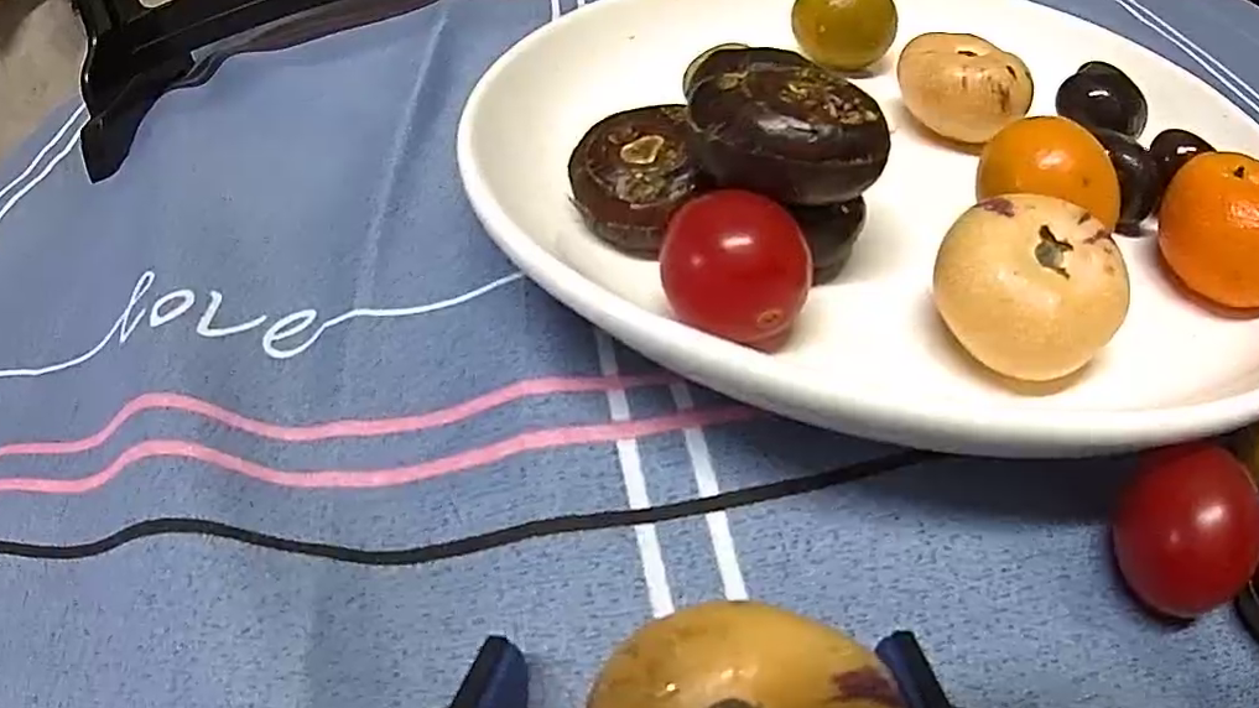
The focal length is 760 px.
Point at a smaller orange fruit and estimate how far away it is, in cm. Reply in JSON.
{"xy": [1234, 232], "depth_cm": 14.6}
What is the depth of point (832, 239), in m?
0.162
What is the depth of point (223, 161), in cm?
24.2
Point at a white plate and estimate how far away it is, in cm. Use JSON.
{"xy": [869, 360], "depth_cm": 15.7}
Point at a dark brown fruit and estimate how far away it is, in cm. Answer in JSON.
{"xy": [635, 170], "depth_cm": 17.1}
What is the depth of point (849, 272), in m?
0.177
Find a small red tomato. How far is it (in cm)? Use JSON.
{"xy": [732, 254], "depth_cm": 13.9}
